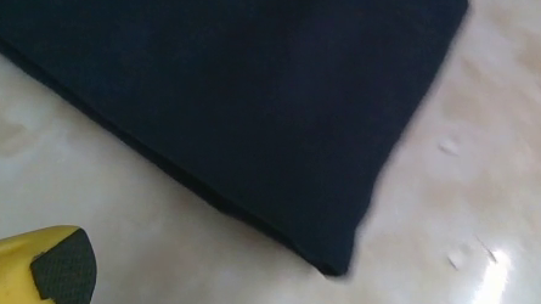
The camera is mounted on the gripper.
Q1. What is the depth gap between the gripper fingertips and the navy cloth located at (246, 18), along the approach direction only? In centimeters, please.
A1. 13

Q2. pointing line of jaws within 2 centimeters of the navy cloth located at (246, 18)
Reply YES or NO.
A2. NO

